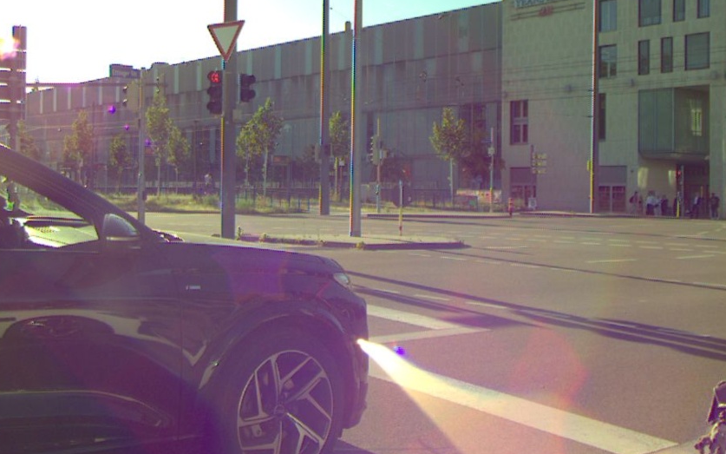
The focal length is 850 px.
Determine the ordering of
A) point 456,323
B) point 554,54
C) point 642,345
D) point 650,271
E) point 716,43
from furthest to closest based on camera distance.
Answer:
1. point 554,54
2. point 716,43
3. point 650,271
4. point 456,323
5. point 642,345

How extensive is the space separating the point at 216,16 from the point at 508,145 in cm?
6271

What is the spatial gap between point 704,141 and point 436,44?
25077mm

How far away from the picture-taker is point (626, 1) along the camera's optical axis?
69767 mm

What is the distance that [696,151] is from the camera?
73949 mm

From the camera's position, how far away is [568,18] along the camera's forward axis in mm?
72842

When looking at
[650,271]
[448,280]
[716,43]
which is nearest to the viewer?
[448,280]

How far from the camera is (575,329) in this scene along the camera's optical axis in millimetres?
8735

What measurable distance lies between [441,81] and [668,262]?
67.0 metres

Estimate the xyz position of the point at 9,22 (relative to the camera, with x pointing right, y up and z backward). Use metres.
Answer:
(-13.47, 7.56, -30.61)

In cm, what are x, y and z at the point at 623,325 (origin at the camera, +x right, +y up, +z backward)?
(244, -90, -905)

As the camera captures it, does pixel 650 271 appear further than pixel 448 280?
Yes

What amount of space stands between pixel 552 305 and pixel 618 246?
9.98m

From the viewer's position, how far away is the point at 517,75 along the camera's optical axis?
7611 cm

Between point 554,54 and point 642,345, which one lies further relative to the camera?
point 554,54

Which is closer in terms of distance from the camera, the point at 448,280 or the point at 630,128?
the point at 448,280

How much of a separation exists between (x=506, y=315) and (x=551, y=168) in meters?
66.8

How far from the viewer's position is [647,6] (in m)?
68.9

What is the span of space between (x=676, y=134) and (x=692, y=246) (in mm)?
51418

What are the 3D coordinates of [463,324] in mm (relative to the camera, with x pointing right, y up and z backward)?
(903, -873, -8588)

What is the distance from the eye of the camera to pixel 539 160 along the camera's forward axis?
71936 millimetres

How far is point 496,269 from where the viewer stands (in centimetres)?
1348

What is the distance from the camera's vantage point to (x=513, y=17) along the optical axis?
76104 millimetres
